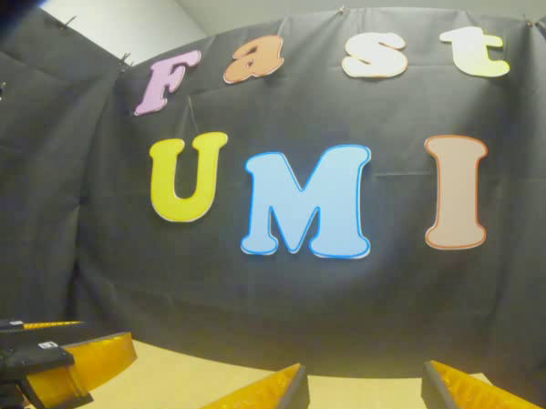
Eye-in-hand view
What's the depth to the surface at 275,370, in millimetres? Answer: It's about 686 millimetres away.
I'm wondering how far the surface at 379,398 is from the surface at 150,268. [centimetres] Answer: I get 80.2 centimetres.
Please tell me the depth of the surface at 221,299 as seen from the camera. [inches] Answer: Around 31.0 inches.
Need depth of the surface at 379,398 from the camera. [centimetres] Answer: About 47.5 centimetres from the camera.
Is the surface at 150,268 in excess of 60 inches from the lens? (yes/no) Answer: No.
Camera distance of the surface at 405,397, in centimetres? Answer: Approximately 45.9 centimetres.
